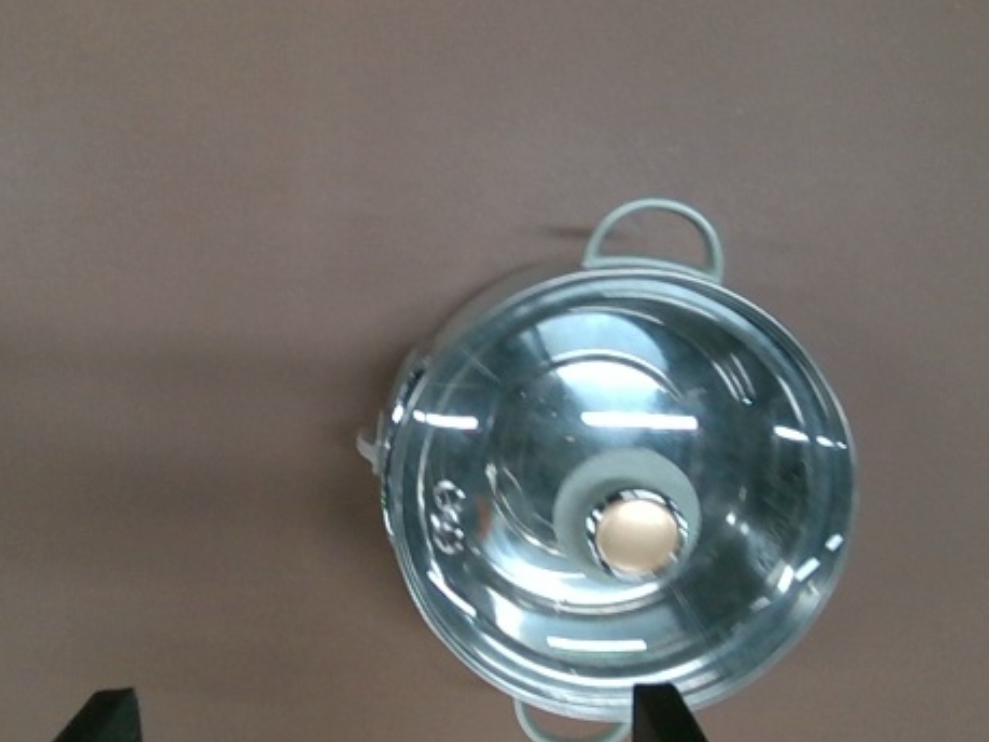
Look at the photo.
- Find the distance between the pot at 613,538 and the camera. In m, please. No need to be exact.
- ~0.38 metres
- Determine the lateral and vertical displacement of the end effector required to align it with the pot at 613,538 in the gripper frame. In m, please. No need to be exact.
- 0.09 metres to the right; 0.03 metres down
